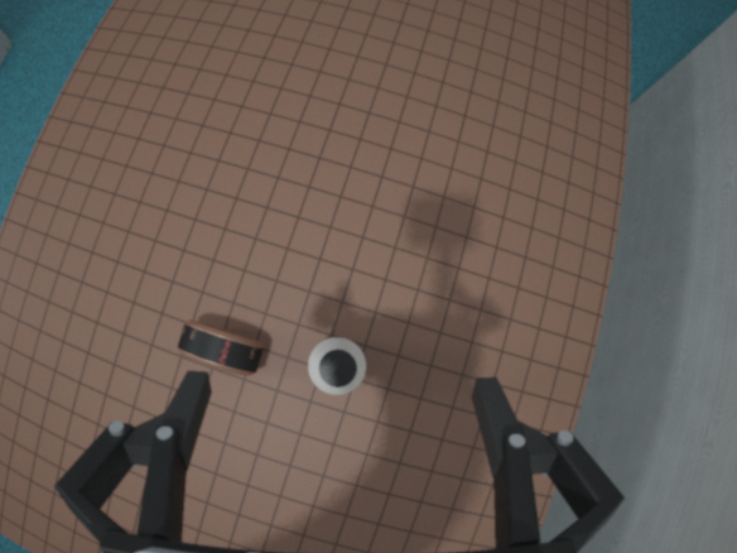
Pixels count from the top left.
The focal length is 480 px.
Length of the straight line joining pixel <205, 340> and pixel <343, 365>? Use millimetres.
Approx. 144mm
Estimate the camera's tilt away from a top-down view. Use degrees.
Approx. 10°
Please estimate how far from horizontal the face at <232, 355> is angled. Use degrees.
Approx. 31°
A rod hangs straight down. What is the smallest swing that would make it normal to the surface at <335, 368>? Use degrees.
Approx. 0°
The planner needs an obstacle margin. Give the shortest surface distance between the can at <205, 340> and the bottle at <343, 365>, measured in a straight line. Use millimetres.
Approx. 49mm
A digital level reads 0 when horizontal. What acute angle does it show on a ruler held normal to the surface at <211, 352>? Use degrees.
Approx. 87°
